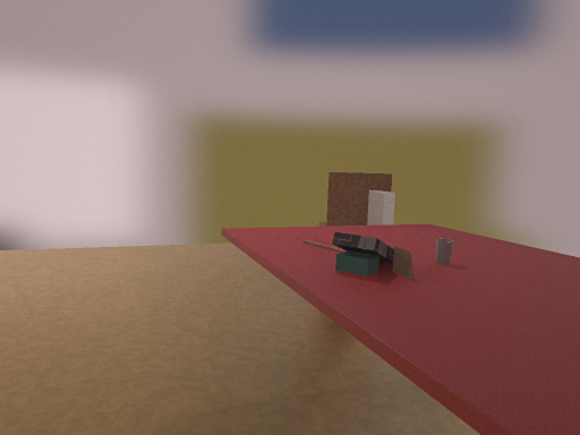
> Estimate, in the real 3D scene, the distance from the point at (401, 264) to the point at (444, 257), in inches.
8.2
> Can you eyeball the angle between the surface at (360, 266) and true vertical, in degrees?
0
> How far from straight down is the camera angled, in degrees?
83
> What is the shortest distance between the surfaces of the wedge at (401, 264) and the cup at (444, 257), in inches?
6.9
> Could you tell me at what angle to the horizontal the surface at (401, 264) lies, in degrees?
90
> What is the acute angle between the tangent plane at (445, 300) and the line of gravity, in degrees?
90
